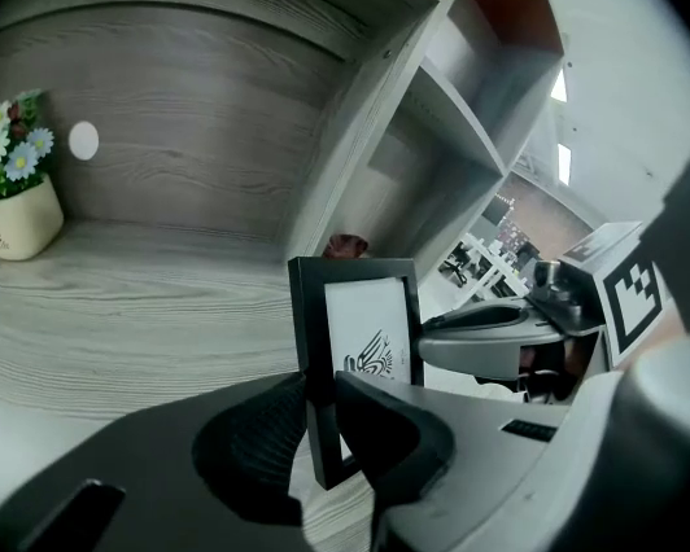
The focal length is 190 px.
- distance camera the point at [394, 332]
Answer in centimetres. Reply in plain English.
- Estimated at 14.5 cm.
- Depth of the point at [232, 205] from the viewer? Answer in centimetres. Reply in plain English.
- About 24.3 cm from the camera.
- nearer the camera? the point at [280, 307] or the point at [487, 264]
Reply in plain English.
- the point at [280, 307]
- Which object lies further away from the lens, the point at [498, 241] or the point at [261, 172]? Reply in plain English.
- It would be the point at [498, 241].
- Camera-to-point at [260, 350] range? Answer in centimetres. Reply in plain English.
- The point at [260, 350] sits about 16.8 cm away.
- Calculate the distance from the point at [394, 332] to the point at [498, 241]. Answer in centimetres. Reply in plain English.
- I'd say 245.2 cm.
